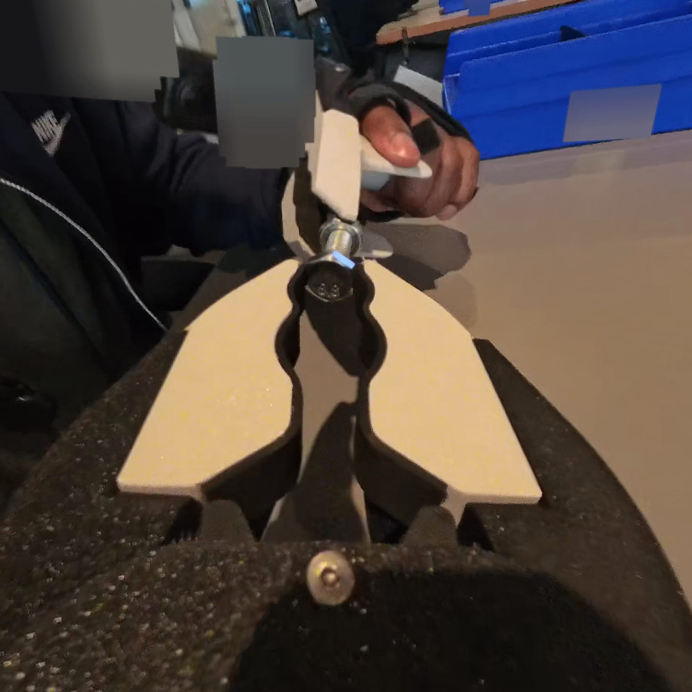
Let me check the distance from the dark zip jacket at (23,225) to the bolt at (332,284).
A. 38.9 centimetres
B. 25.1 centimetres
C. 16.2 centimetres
B. 25.1 centimetres
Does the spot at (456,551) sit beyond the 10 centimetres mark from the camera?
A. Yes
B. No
B. No
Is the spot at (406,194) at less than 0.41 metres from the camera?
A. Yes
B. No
A. Yes
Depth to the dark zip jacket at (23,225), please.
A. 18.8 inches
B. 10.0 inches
B. 10.0 inches
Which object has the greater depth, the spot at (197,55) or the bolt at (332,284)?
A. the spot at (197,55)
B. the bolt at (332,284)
A. the spot at (197,55)
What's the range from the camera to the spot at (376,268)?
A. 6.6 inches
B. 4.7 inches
B. 4.7 inches
